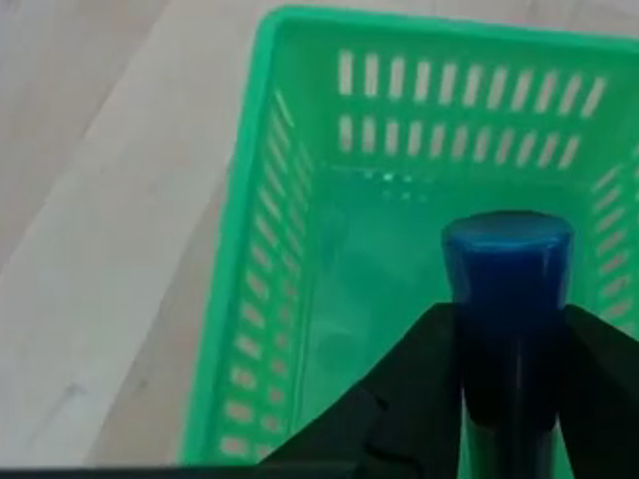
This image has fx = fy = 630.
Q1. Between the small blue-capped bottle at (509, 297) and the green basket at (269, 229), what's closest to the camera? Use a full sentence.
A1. Of the green basket at (269, 229) and the small blue-capped bottle at (509, 297), the one nearer the lens is the small blue-capped bottle.

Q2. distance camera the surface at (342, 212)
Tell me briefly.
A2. The surface at (342, 212) sits 19.9 centimeters from the camera.

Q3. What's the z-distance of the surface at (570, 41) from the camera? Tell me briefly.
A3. The depth of the surface at (570, 41) is 15.4 centimeters.

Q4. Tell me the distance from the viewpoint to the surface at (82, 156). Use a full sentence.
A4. The range from the camera to the surface at (82, 156) is 21.4 centimeters.

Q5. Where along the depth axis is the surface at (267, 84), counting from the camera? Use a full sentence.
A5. The distance between the lens and the surface at (267, 84) is 15.5 centimeters.

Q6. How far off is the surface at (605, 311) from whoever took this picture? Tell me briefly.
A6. The camera depth at the surface at (605, 311) is 17.7 centimeters.

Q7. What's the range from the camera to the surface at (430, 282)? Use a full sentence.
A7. Measured from the camera, the surface at (430, 282) is 19.0 centimeters away.

